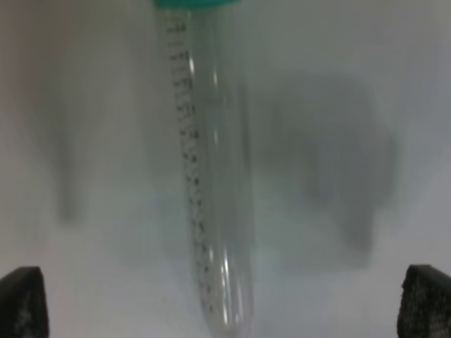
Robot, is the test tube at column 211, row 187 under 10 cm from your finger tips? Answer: Yes
